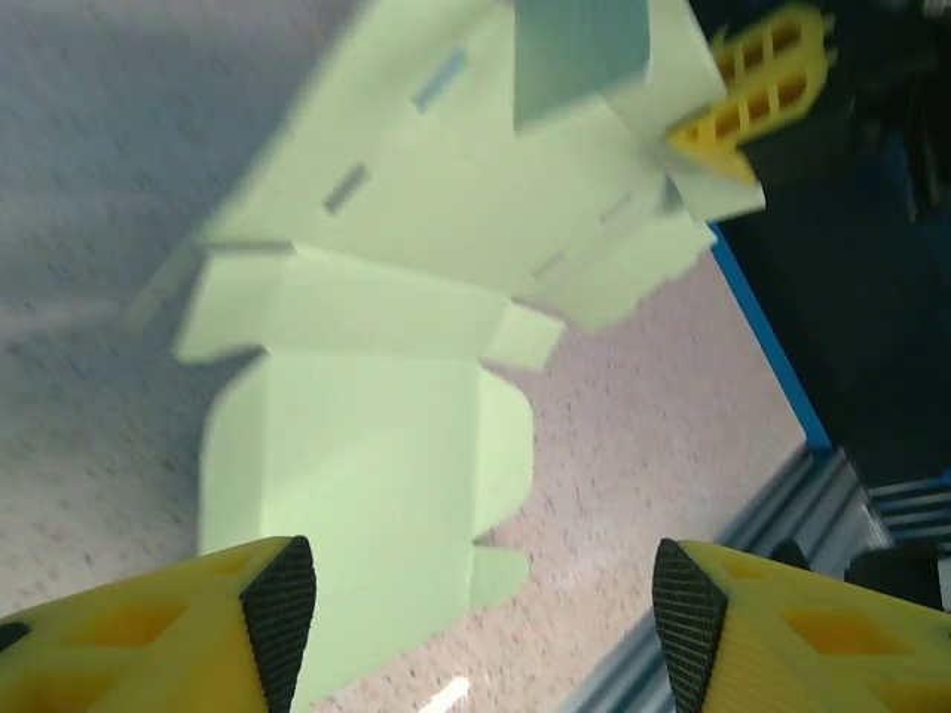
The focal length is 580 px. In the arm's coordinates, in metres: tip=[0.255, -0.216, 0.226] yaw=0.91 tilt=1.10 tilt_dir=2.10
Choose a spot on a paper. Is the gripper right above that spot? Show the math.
Paper: at (388, 459)
Where the gripper would land: (188, 625)
Offset right in the picture ≈ 0.059 m
Offset up in the picture ≈ 0.071 m
Picture right, in the arm's axes = (cos(yaw), sin(yaw)) = (cos(0.91), sin(0.91)) = (0.614, 0.790)
Picture up, in the arm's axes = (-sin(yaw), cos(yaw)) = (-0.790, 0.614)
Move = offset right · picture right + offset up · picture up = 0.059 · (0.614, 0.790) + 0.071 · (-0.790, 0.614) = (-0.020, 0.090) m
Target = tip + move = (0.255, -0.216) + (-0.020, 0.090) = (0.235, -0.126) m
Distance to move = √((-0.020)² + 0.090²) = 0.092 m
Lined up (within 0.02 m)? 0.092 ≥ 0.02, so no
